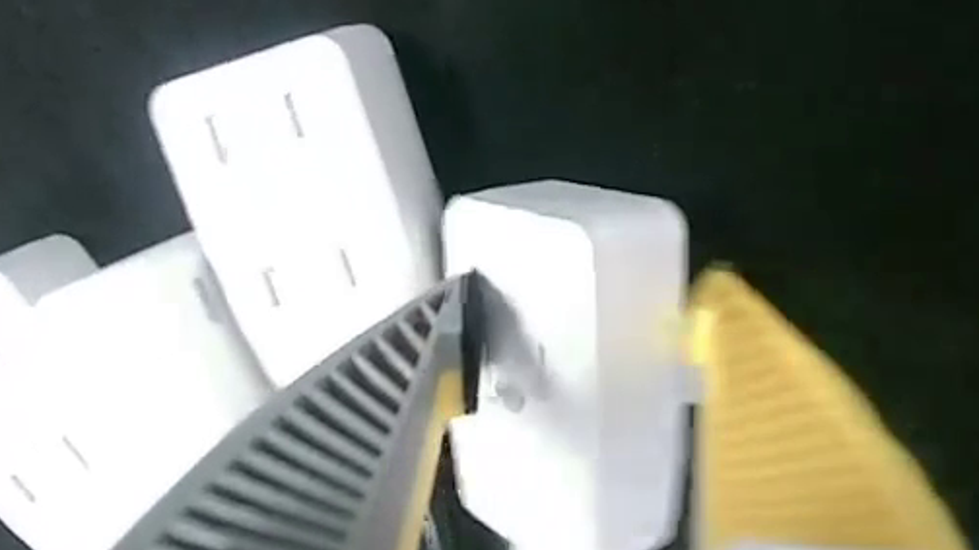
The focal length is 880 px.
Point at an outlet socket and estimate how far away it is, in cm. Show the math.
Position in the image: (286, 179)
Edge pixels: (202, 241), (427, 160)
Size in the image = √((427 − 202)² + (241 − 160)²) = 239 px
Actual size ≈ 3.4 cm
Distance from the camera = focal length × actual size / size in the image = 880 × 3.4 / 239 = 12.5 cm
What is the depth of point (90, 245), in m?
0.144
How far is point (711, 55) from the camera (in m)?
0.121
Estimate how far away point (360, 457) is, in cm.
9.3
